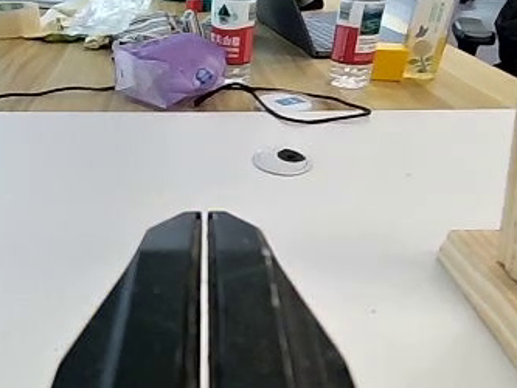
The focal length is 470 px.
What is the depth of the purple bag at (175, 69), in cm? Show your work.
Actual size ≈ 14.3 cm
Endpoints: (117, 81), (224, 61)
Size in pixels = √((224 - 117)² + (81 - 61)²) = 109 px
Distance = focal length × actual size / size in pixels = 470 × 14.3 / 109 = 61.7 cm
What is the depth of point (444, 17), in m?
0.660
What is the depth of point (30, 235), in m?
0.336
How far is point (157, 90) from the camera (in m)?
0.593
